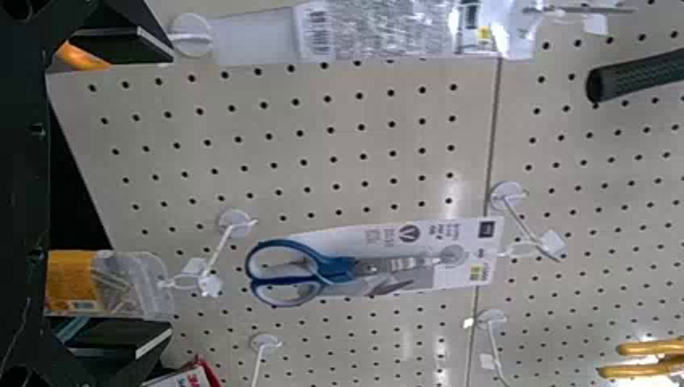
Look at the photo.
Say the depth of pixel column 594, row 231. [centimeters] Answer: Somewhere near 40 cm.
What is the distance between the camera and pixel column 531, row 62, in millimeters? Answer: Approximately 317 mm.
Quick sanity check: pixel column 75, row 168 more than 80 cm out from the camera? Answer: No
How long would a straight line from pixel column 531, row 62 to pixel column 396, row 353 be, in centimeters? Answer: ~38 cm
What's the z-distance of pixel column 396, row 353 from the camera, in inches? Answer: Looks like 18 in.
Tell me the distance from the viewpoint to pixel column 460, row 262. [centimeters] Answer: Around 30 cm.
